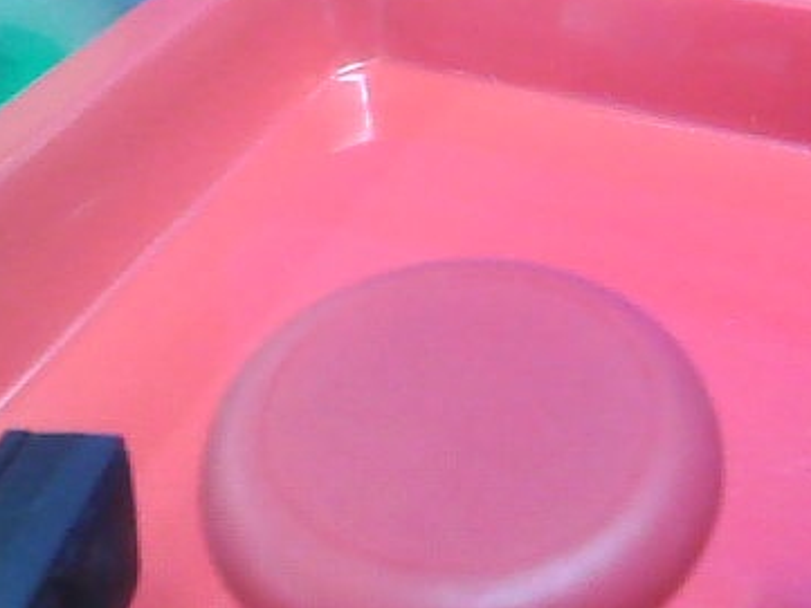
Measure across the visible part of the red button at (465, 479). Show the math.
Physical size ~ 3.5 cm
Endpoints: (264, 345), (657, 607)
Apparent size = sqrt((657 - 264)**2 + (607 - 345)**2) = 472 px
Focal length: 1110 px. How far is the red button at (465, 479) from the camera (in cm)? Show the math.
Distance = focal length * physical size / apparent size = 1110 * 3.5 / 472 = 8.2 cm
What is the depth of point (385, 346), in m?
0.085
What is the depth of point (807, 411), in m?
0.177
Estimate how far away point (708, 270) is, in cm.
20.2
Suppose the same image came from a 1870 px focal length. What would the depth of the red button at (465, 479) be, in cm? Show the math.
Distance = focal length * physical size / apparent size = 1870 * 3.5 / 472 = 13.9 cm
